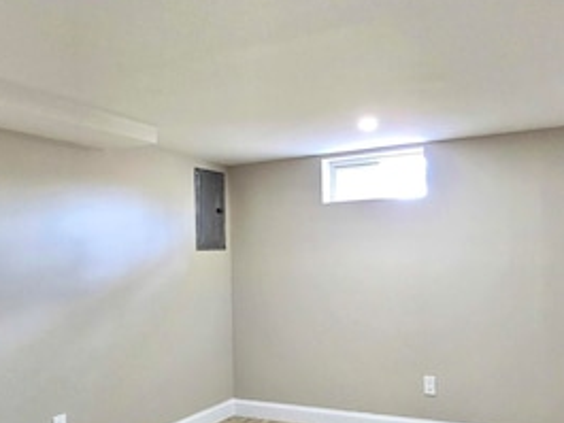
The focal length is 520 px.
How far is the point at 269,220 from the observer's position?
4265mm

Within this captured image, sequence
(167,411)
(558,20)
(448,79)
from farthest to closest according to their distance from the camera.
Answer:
(167,411) > (448,79) > (558,20)

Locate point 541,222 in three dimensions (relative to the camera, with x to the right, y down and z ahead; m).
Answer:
(1.69, 0.07, 3.20)

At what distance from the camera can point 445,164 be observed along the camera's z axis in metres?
3.56

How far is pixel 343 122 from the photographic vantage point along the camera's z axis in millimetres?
3088

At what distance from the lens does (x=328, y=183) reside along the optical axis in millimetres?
4053

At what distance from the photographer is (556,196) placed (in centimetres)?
316

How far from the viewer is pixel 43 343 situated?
295cm

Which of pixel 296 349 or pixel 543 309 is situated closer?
pixel 543 309

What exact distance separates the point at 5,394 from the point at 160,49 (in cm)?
195

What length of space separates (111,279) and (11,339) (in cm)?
71

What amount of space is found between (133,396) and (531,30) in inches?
121

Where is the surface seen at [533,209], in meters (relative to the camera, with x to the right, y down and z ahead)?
(1.65, -0.01, 3.23)

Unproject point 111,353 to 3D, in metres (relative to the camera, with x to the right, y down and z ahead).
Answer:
(-1.05, 0.91, 3.32)

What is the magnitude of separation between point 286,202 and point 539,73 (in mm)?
2284

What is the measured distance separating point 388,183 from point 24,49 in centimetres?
254

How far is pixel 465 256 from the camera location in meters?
3.43

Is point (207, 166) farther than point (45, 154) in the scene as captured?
Yes

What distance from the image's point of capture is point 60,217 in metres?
3.12

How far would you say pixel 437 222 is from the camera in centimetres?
355

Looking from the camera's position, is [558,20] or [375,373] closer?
[558,20]

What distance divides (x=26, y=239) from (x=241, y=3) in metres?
1.93

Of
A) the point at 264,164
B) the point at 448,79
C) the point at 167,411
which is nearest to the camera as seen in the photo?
the point at 448,79
